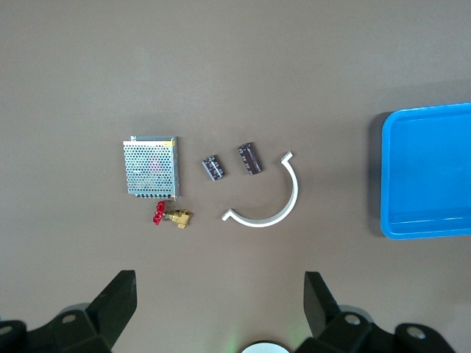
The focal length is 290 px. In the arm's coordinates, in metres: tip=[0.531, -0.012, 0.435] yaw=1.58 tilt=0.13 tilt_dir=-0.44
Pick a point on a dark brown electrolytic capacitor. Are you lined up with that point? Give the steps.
Dark brown electrolytic capacitor: pixel (247, 154)
Where the gripper would land: (244, 166)
Gap right in the picture ≈ 0.006 m
Gap up in the picture ≈ 0.026 m
Picture right, in the arm's axes = (cos(yaw), sin(yaw)) = (cos(1.58), sin(1.58)) = (-0.009, 1.000)
Picture up, in the arm's axes = (-sin(yaw), cos(yaw)) = (-1.000, -0.009)
Move = gap right · picture right + gap up · picture up = 0.006 · (-0.009, 1.000) + 0.026 · (-1.000, -0.009) = (-0.026, 0.006) m
Goal = tip + move = (0.531, -0.012) + (-0.026, 0.006) = (0.505, -0.006) m
Distance to move = √((-0.026)² + 0.006²) = 0.027 m
Lined up (within 0.02 m)? 0.027 ≥ 0.02, so no
